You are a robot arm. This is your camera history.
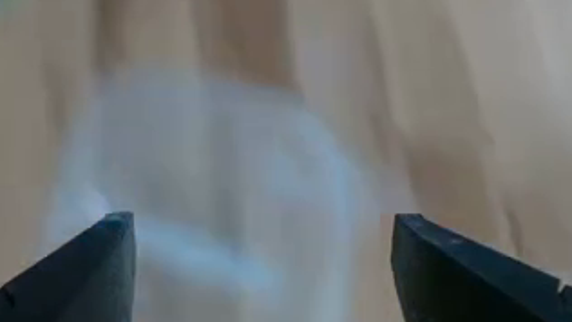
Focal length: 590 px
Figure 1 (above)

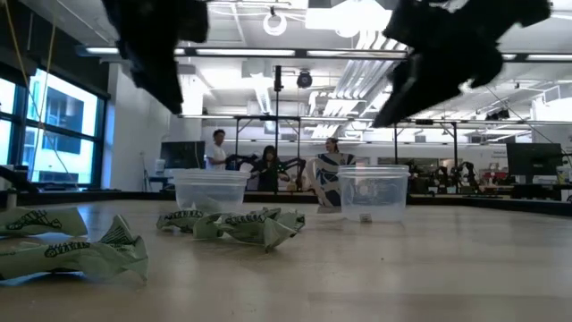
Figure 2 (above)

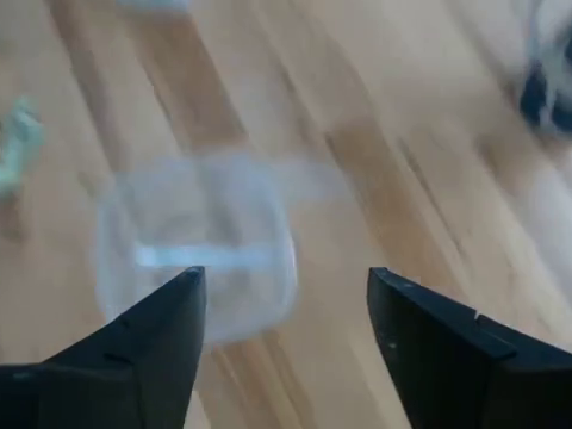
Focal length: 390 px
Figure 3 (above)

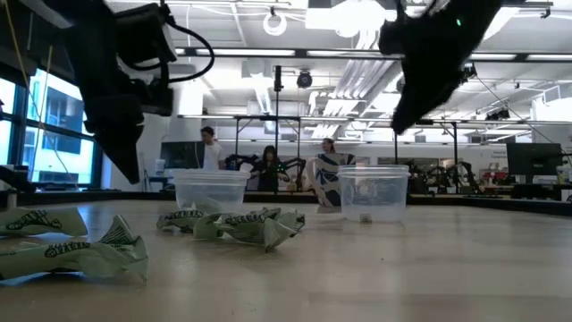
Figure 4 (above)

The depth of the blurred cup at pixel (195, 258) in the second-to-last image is twenty-two centimetres.
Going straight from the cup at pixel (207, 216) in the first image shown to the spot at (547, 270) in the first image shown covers fifteen centimetres.
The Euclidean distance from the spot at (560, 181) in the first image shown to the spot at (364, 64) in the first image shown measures ten centimetres.
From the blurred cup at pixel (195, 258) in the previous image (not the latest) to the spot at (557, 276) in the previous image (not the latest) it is twenty-two centimetres.
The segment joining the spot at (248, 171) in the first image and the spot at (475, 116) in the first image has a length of twelve centimetres.
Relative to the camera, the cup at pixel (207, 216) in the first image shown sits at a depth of twenty-two centimetres.
